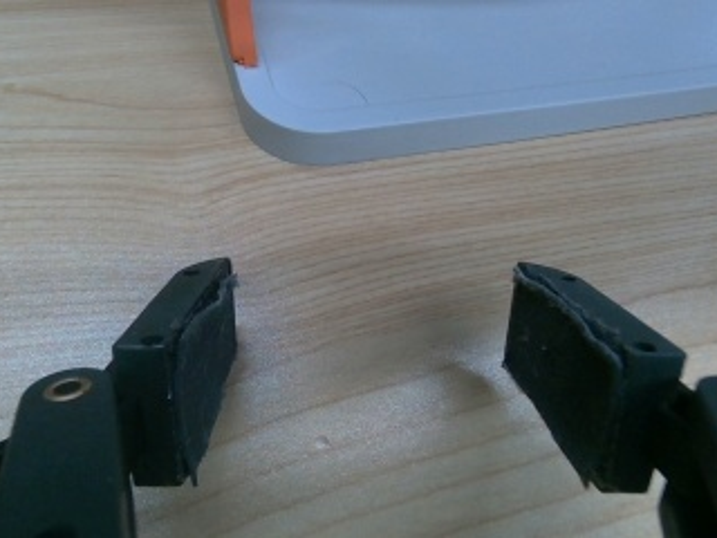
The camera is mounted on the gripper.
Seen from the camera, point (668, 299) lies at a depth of 0.133 meters.
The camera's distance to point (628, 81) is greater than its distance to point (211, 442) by 0.073 meters.
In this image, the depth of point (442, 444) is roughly 0.104 meters.
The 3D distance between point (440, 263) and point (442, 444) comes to 0.045 meters.
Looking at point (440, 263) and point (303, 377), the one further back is point (440, 263).
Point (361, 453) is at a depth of 0.100 meters.
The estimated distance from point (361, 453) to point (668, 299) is 0.093 meters.
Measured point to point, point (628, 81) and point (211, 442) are 0.171 meters apart.
